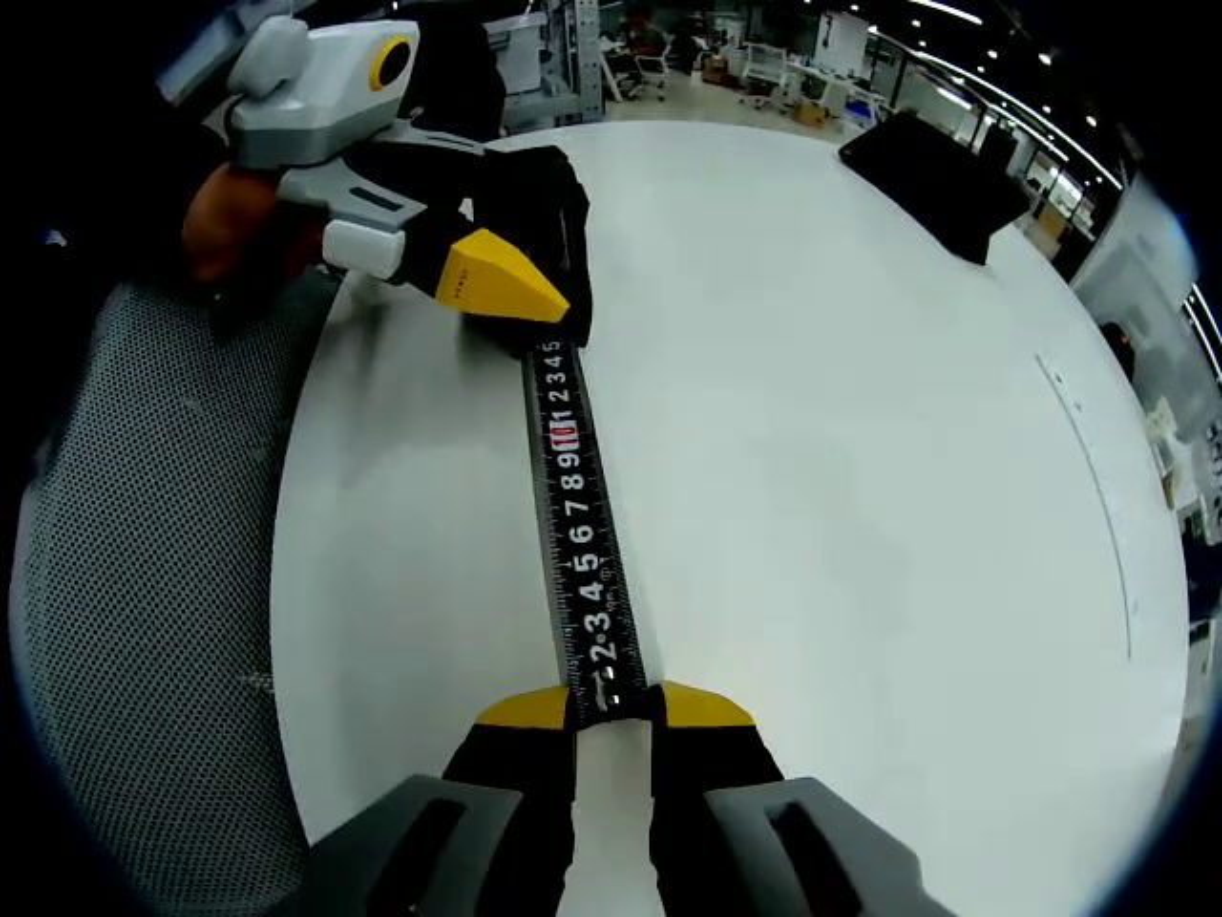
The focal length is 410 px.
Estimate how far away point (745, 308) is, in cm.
19.3
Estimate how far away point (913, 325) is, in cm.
19.6
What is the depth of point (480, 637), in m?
0.133
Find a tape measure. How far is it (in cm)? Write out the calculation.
Position in the image: (587, 587)
Opposite edges: (543, 539), (612, 525)
Span in the image = √((612 - 543)² + (539 - 525)²) = 70 px
True span ≈ 2.2 cm
Depth = focal length · true span / span in the image = 410 · 2.2 / 70 = 12.9 cm
